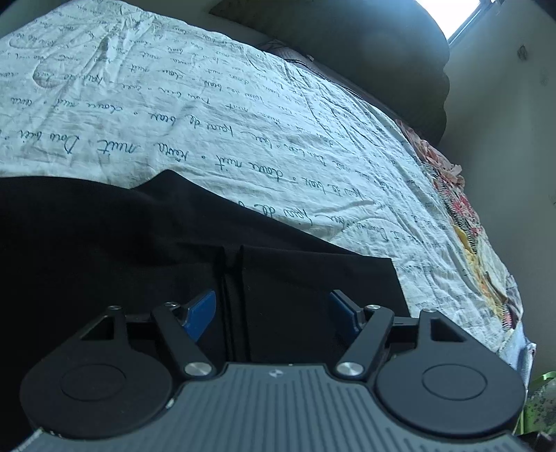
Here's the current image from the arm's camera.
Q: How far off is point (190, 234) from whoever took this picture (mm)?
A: 202 mm
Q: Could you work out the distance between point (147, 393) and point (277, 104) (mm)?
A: 500 mm
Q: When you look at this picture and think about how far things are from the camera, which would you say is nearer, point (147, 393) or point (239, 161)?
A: point (147, 393)
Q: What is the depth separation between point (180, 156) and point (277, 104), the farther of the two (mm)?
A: 202 mm
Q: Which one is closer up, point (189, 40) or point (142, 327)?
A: point (142, 327)
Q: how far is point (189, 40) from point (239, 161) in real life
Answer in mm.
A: 413 mm
